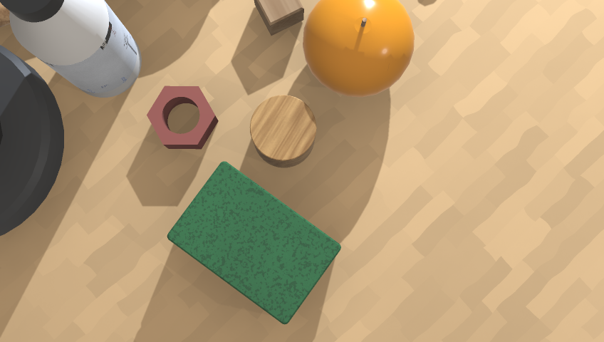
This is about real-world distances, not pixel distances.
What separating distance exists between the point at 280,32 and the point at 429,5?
0.343ft

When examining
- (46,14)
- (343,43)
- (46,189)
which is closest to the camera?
(46,14)

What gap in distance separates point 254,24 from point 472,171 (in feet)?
0.587

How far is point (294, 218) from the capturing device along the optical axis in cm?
43.3

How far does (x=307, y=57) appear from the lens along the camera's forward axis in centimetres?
44.1

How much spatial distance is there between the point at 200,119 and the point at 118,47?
0.226ft

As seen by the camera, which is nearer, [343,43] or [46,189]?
[343,43]

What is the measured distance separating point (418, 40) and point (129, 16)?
0.200m

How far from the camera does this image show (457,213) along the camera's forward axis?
47.0cm

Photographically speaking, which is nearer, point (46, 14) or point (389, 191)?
point (46, 14)

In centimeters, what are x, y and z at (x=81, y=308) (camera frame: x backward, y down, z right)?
(-46.1, 9.0, -14.5)

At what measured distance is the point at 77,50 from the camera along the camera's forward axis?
0.379 metres

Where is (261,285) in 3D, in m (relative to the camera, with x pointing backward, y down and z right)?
(-0.429, 0.070, -0.025)

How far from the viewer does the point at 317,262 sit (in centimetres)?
43.1

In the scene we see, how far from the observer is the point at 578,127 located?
0.477m

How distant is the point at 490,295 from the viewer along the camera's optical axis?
464 millimetres

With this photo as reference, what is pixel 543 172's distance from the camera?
47.4cm
